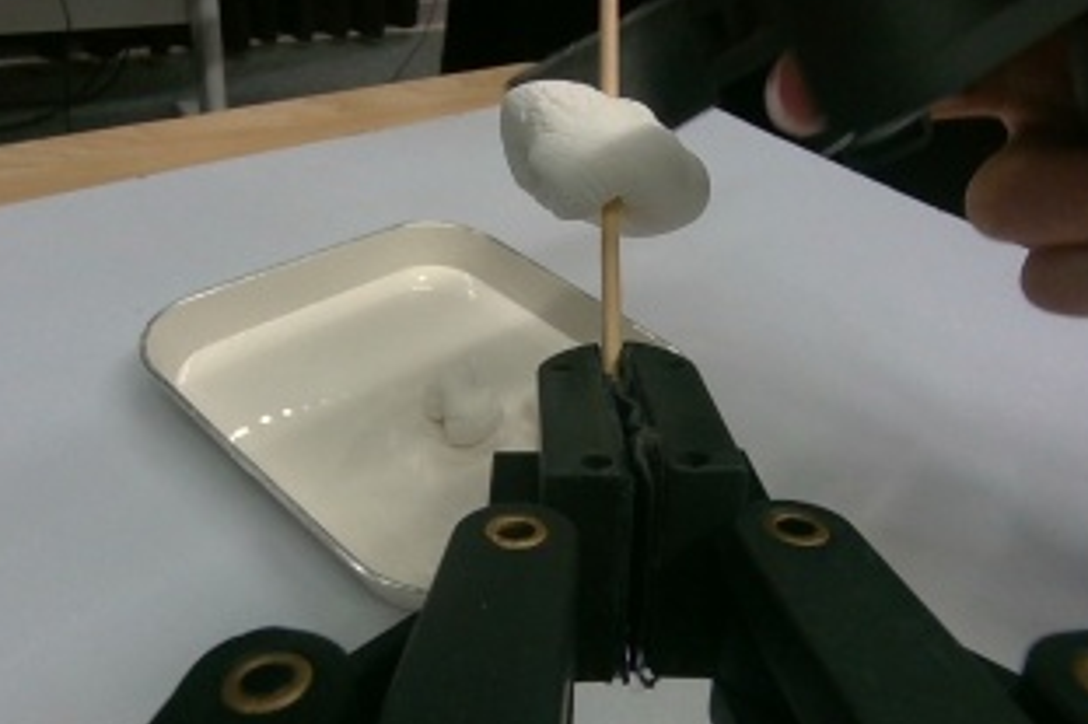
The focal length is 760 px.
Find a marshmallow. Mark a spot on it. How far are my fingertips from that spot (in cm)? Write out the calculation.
Where the fingertips would meet: pixel (603, 435), depth ≈ 11.4 cm
Marshmallow: pixel (460, 403), depth ≈ 25.8 cm
Ahead = object depth − fingertip depth = 25.8 − 11.4 = 14.4 cm
Right of the fingertips ≈ -3.6 cm
Down from the fingertips ≈ -0.1 cm
Distance = √(ahead² + right² + down²) = √(14.4² + (-3.6)² + (-0.1)²) = 14.8 cm
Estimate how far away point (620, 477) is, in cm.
7.5
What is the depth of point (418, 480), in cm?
23.9
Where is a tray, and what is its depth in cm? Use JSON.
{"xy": [299, 355], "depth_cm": 27.3}
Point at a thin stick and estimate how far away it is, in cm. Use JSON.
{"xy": [613, 75], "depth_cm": 12.7}
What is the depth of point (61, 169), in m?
0.38
